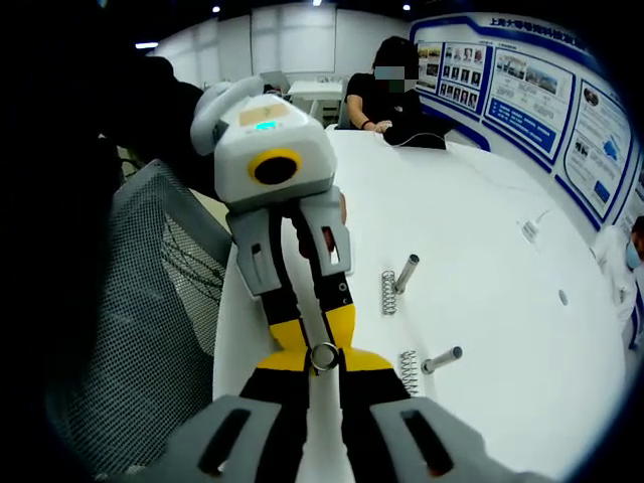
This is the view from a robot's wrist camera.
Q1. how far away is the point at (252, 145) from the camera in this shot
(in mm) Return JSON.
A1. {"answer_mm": 87}

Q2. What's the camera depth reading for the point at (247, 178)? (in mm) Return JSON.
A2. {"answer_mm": 106}

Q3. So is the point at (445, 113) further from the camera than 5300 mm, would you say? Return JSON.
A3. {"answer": false}

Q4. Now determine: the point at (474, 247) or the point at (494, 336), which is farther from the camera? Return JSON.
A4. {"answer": "point at (474, 247)"}

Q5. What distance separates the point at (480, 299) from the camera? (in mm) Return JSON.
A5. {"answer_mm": 226}

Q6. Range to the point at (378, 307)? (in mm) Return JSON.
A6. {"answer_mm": 226}

